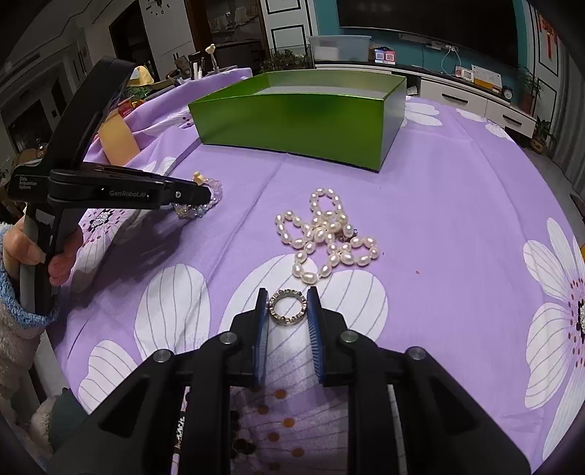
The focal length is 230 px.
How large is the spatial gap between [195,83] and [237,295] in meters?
0.47

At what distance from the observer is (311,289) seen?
122 mm

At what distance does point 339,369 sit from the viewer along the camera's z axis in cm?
6.3

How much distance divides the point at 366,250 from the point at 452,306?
71 mm

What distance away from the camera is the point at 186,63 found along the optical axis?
1.429 feet

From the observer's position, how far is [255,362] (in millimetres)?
67

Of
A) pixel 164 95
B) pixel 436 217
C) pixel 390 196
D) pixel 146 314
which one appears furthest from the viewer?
pixel 164 95

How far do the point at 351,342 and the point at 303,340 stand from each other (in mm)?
48

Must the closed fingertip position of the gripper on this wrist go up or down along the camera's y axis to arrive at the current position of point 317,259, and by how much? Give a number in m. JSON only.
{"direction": "up", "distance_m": 0.022}

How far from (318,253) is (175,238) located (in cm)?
12.5

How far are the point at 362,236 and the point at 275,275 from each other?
68 millimetres

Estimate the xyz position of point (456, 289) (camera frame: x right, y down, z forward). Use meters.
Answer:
(0.109, 0.034, 0.115)

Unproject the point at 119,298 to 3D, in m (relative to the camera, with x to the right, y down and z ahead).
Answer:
(-0.146, 0.052, 0.147)

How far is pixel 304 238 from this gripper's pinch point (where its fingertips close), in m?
0.05

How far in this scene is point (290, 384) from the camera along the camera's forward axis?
99mm

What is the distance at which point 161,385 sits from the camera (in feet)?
0.16

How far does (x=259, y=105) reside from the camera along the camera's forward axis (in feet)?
0.70

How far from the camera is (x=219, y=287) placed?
14.4 cm

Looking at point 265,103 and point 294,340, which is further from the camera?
point 265,103

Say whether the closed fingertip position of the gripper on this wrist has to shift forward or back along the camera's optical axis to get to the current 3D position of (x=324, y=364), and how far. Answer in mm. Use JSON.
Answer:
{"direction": "back", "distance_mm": 64}

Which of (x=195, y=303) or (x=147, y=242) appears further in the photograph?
(x=147, y=242)

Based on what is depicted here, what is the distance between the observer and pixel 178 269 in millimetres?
159

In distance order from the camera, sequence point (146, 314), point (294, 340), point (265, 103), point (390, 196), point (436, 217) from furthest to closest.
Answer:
1. point (265, 103)
2. point (390, 196)
3. point (436, 217)
4. point (146, 314)
5. point (294, 340)

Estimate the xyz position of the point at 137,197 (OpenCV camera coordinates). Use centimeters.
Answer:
(-9.5, -2.5, 11.7)

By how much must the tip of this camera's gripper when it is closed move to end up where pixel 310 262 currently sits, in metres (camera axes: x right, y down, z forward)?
(0.013, -0.020, 0.018)

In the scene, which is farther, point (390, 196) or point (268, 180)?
point (268, 180)
